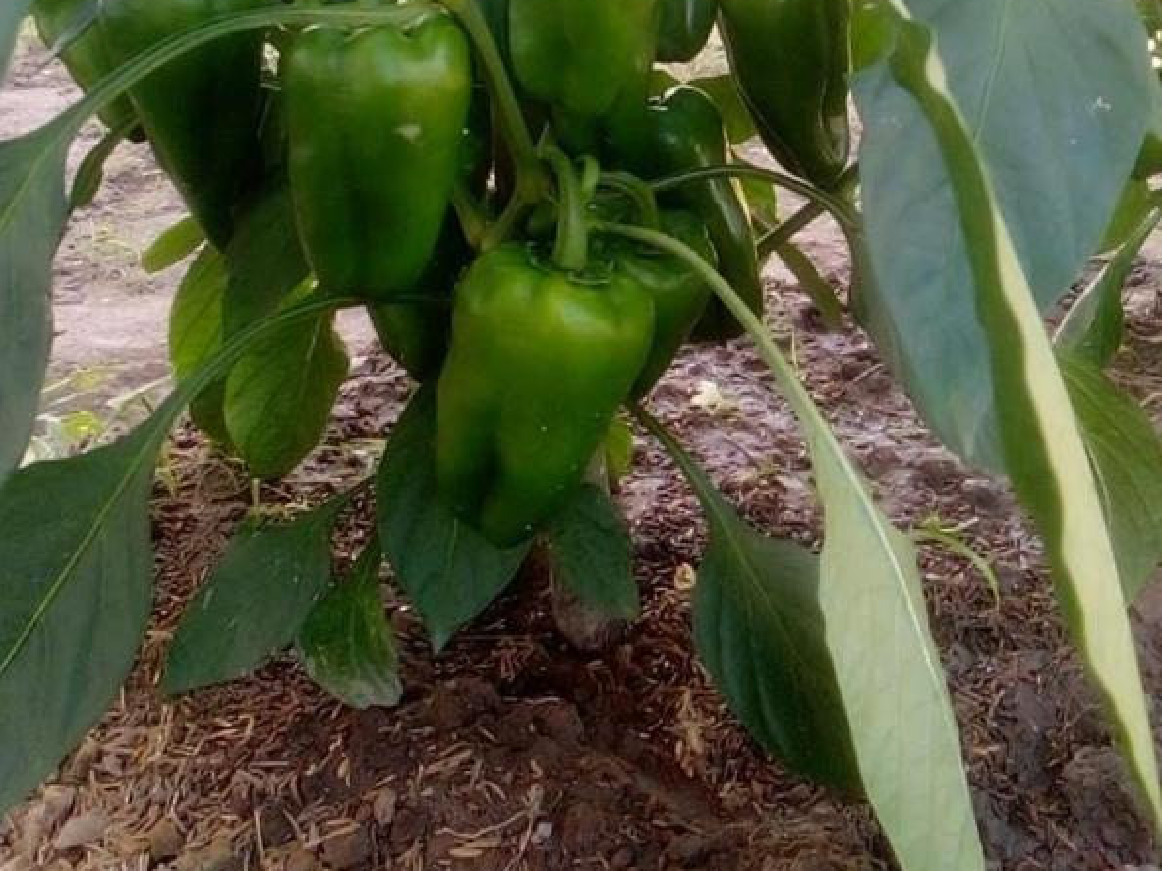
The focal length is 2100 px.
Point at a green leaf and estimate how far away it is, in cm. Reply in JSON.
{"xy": [1039, 423], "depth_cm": 42.8}
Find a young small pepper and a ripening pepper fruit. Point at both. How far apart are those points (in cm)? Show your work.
Young small pepper: pixel (193, 81), depth ≈ 70.1 cm
Ripening pepper fruit: pixel (531, 384), depth ≈ 65.6 cm
Gap across the image ≈ 14.8 cm
Depth gap = 70.1 - 65.6 = 4.5 cm
Straight-line distance = sqrt(gap across the image^2 + depth gap^2) = sqrt(14.8^2 + 4.5^2) = 15.5 cm
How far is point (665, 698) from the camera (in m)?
0.807
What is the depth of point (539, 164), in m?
0.683
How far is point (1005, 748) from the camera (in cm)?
76.8
